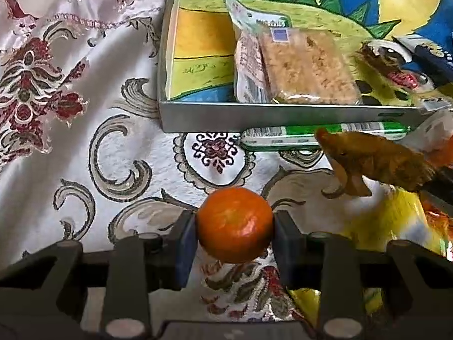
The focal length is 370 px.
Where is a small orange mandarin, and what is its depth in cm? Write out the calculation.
Pixel: (235, 219)
Opposite edges: (235, 187), (235, 264)
Apparent size = 264 - 187 = 77 px
Actual size ~ 3.0 cm
Depth = focal length * actual size / apparent size = 370 * 3.0 / 77 = 14.4 cm
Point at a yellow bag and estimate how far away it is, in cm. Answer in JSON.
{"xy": [397, 219], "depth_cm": 20.6}
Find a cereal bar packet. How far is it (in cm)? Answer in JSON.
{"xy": [305, 69], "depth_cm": 31.6}
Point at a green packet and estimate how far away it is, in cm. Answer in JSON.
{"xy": [300, 134], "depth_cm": 28.2}
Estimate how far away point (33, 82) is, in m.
0.277
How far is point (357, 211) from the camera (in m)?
0.223
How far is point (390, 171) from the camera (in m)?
0.159
